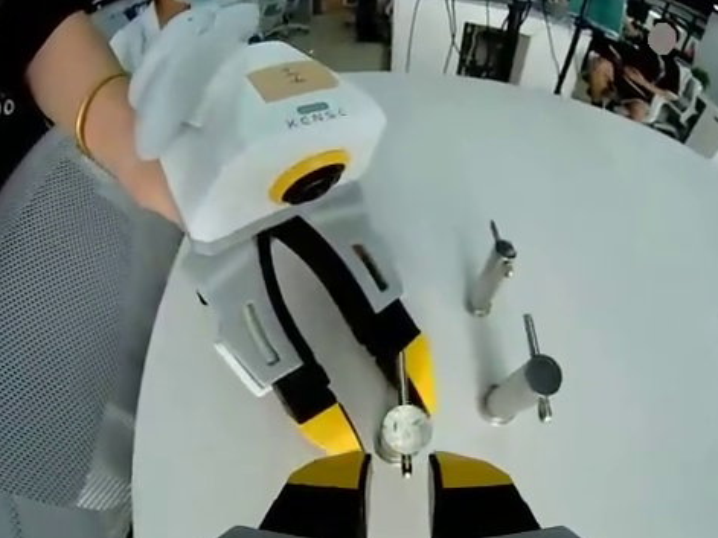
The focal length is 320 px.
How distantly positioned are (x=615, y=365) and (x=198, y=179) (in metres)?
0.263

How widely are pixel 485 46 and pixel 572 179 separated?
225.6 centimetres

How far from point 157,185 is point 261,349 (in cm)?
8.0

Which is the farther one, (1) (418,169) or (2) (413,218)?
(1) (418,169)

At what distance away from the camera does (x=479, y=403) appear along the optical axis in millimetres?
169

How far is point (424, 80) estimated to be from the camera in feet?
1.420

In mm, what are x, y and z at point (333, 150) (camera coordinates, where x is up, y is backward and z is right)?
(33, -86, -7)

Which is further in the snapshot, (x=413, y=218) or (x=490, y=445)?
(x=413, y=218)

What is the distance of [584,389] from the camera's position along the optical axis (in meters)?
0.166

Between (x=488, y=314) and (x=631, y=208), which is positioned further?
(x=631, y=208)

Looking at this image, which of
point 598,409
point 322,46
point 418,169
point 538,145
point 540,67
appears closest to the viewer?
point 598,409

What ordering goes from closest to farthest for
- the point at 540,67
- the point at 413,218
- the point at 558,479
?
the point at 558,479
the point at 413,218
the point at 540,67

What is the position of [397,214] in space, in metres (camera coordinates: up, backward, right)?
(0.045, -0.260, 0.030)

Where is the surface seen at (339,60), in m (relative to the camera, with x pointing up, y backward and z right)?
(1.901, -2.482, -0.211)

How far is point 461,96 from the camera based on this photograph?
397mm

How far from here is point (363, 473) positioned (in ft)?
0.283

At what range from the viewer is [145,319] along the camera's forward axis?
0.258 m

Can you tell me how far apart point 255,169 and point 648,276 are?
1.083 ft

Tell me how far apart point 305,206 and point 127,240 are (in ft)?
0.718

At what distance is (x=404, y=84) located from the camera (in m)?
0.420

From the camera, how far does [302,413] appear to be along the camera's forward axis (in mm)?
125

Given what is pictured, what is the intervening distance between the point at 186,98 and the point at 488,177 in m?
0.277

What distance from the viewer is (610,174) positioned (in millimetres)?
304
